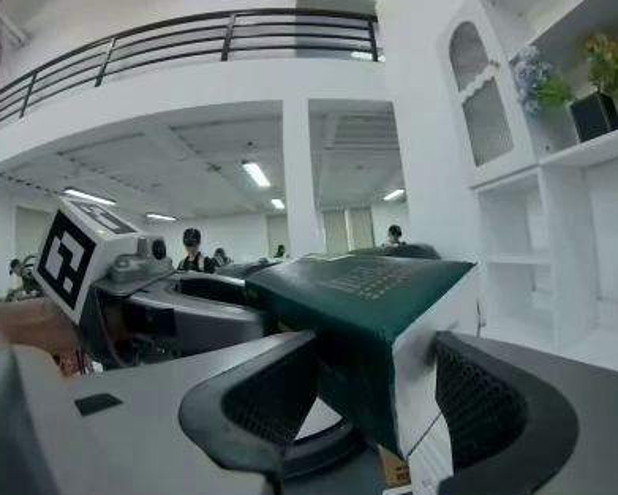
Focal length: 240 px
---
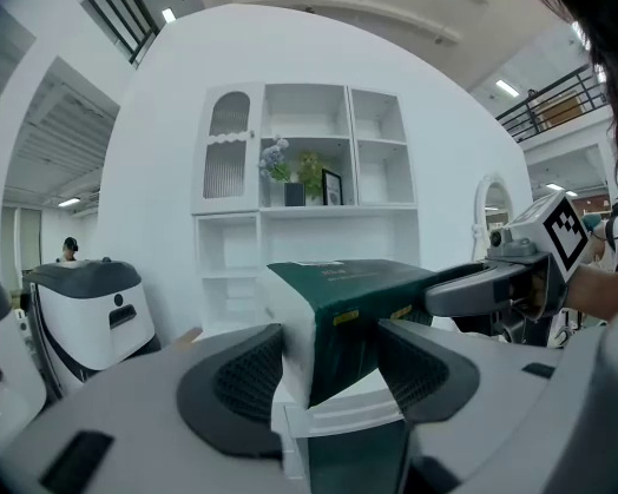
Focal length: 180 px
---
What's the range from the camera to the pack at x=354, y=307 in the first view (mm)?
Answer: 108 millimeters.
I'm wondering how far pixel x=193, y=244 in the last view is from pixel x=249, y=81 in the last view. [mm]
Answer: 1090 millimeters.
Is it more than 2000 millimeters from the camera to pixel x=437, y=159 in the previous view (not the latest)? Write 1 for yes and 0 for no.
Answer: 0
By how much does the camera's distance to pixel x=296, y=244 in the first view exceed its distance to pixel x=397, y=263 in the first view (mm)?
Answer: 1682 millimeters.
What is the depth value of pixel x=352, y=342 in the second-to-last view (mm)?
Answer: 101 millimeters.
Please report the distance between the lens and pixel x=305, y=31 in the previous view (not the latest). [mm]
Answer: 2070 millimeters.
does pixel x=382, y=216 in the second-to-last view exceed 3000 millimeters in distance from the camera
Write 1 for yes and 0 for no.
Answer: 1
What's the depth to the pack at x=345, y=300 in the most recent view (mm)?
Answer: 98 millimeters.
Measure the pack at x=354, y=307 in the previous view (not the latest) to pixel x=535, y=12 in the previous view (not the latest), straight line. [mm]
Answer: 1140 millimeters.
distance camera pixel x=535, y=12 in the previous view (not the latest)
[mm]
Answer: 339 millimeters.
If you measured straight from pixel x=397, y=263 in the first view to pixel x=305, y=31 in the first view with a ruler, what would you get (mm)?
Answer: 3052 millimeters.
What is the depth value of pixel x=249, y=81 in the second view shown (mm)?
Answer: 879 millimeters.
